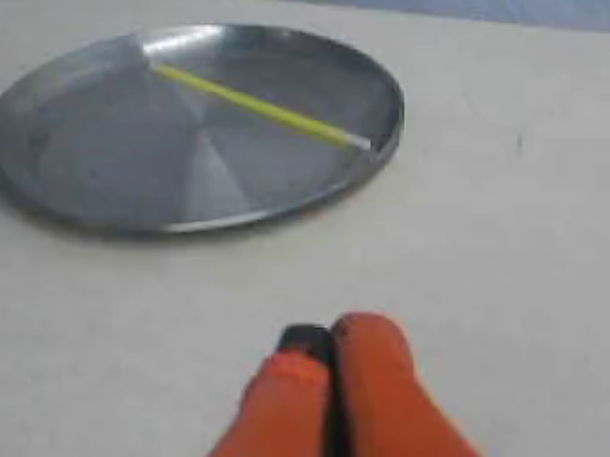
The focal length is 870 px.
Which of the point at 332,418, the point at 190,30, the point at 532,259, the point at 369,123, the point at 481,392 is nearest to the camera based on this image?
the point at 332,418

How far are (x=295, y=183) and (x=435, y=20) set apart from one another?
0.275 metres

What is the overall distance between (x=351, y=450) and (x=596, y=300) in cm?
36.4

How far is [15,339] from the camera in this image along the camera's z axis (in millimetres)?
415

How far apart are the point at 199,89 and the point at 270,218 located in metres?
0.170

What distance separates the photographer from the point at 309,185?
1.663ft

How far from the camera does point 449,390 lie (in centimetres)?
38.2

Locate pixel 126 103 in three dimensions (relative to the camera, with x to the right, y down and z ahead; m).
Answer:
(-0.121, -0.085, 0.591)

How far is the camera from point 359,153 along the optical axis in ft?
1.739

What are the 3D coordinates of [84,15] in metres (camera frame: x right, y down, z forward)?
(-0.186, -0.180, 0.731)

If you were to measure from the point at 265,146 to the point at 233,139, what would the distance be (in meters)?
0.023

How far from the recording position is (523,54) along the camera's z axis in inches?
25.84

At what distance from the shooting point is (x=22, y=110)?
1.891ft

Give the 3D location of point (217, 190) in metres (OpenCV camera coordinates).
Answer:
(-0.051, -0.022, 0.504)

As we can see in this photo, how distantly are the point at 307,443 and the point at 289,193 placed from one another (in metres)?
0.415

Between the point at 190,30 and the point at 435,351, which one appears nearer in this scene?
the point at 435,351

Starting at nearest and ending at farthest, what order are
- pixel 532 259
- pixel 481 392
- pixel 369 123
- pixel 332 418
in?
1. pixel 332 418
2. pixel 481 392
3. pixel 532 259
4. pixel 369 123

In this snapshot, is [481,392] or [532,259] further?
[532,259]

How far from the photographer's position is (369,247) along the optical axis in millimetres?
464

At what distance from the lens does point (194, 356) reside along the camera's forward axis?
1.319 feet

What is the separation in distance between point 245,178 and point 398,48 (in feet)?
0.713

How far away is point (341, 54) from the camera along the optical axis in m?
0.624
